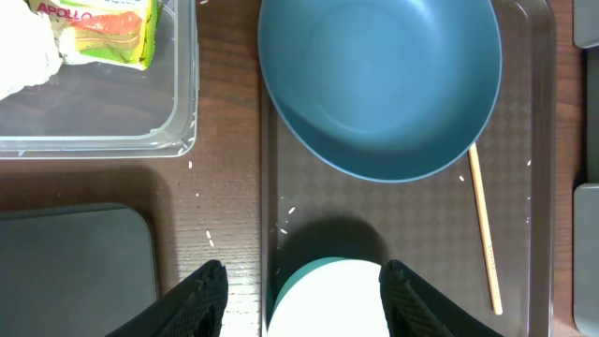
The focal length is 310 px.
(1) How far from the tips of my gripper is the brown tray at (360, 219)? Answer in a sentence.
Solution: That's about 189 mm.
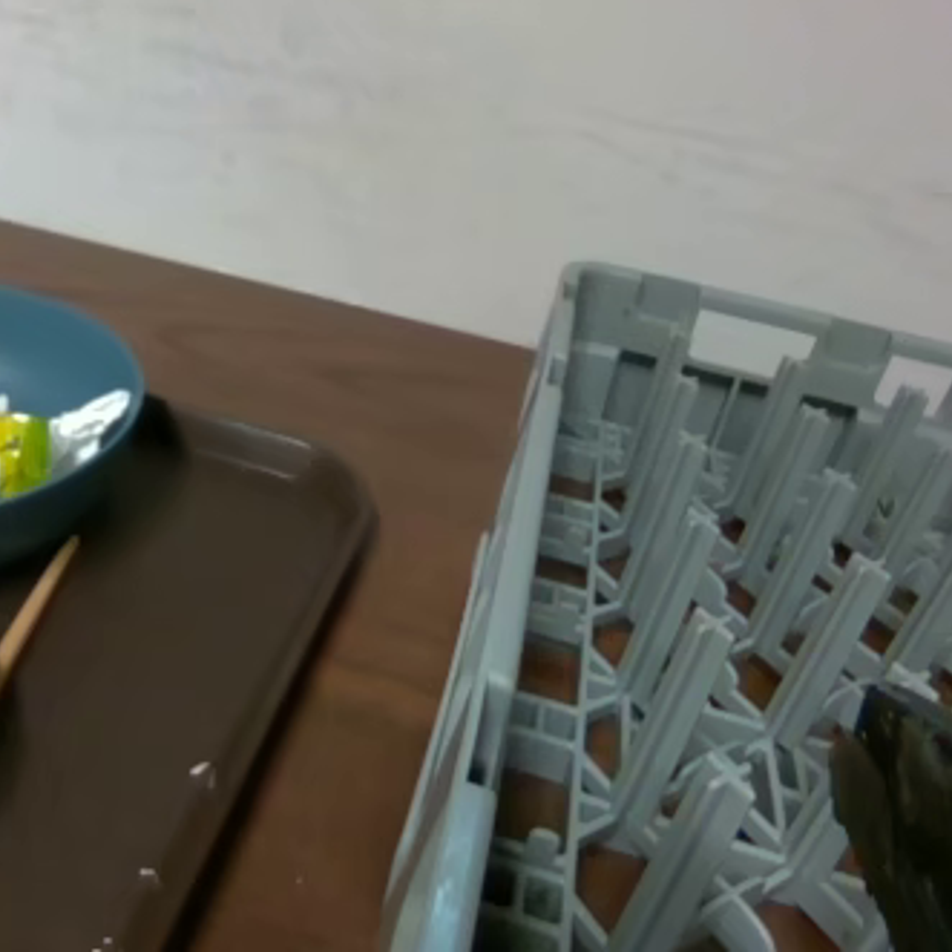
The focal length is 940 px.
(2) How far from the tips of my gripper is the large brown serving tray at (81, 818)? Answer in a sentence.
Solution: That's about 212 mm.
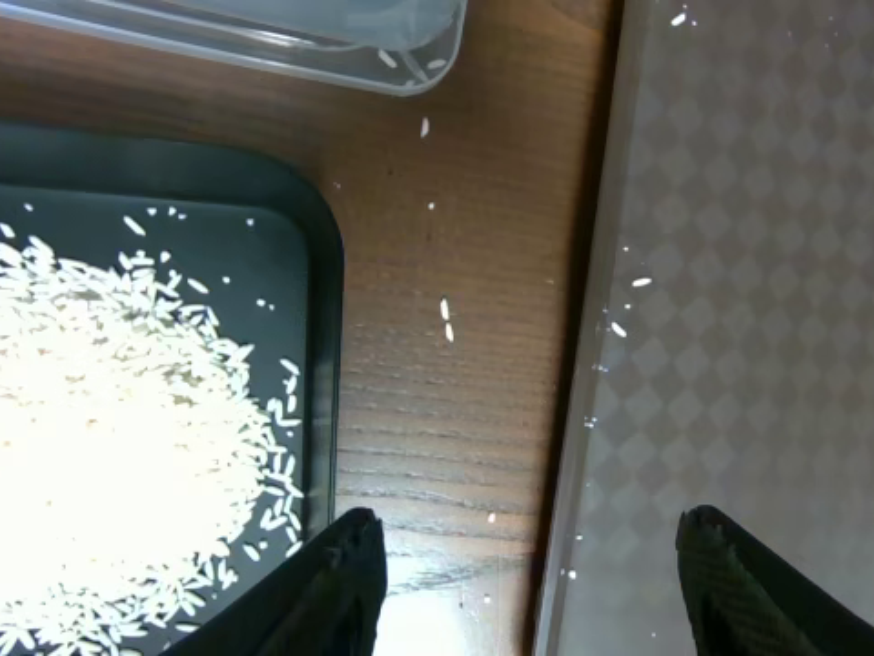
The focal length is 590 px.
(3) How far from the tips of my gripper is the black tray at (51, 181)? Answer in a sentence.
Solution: That's about 161 mm.
